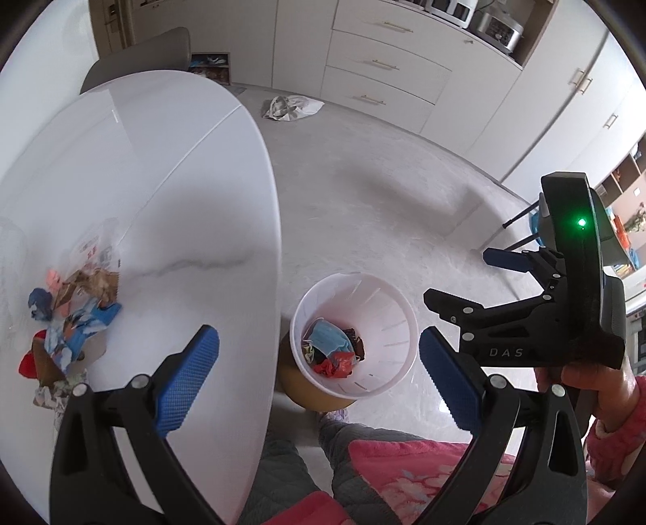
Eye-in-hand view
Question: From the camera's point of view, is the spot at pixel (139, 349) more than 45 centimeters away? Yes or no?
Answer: No

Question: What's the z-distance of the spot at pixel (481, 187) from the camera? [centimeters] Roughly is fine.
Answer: 150

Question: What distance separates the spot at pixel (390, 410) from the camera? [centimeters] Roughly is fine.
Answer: 85

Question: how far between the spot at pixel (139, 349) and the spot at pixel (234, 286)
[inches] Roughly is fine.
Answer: 5

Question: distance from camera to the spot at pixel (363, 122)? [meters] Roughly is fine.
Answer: 1.55

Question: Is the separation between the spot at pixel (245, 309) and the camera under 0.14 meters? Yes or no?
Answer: No

